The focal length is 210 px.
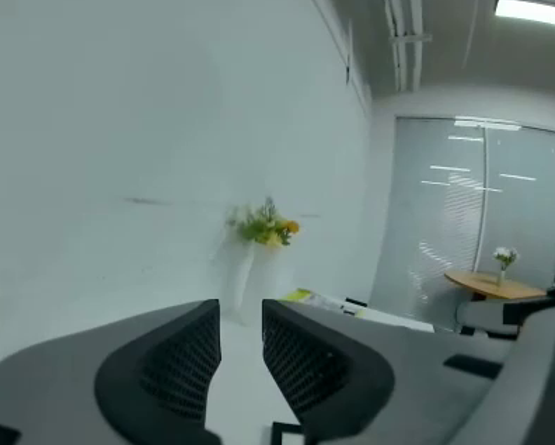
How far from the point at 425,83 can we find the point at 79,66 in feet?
10.582

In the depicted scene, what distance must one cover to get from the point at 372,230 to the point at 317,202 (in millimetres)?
1693

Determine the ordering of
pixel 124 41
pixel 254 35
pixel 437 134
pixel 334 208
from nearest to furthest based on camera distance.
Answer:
1. pixel 124 41
2. pixel 254 35
3. pixel 334 208
4. pixel 437 134

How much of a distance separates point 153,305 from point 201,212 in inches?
9.17

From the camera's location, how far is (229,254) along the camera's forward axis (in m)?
0.579

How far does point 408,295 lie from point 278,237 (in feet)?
8.080

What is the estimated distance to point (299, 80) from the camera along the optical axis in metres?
0.763

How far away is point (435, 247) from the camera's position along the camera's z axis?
2163 millimetres

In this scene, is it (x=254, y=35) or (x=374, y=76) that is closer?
(x=254, y=35)

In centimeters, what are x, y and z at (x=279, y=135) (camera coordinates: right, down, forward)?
(1.3, -30.1, 70.0)

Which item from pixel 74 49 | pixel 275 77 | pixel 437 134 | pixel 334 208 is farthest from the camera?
pixel 437 134

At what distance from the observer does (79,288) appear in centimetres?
25.8

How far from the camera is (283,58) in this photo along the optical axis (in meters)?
0.648

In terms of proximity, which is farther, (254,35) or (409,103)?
(409,103)

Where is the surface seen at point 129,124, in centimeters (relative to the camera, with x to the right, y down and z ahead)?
(-25.1, -16.7, 28.5)

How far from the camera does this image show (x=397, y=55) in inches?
67.45

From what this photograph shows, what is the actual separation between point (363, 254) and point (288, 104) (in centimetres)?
223.4

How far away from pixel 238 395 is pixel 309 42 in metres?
1.274

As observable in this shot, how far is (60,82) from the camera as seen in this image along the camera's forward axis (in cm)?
17.1

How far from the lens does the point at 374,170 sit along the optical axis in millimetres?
2448

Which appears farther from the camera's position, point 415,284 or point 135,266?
point 415,284

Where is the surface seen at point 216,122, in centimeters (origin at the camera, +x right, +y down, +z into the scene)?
(-14.1, -23.7, 45.3)

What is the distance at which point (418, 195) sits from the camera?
2259 millimetres
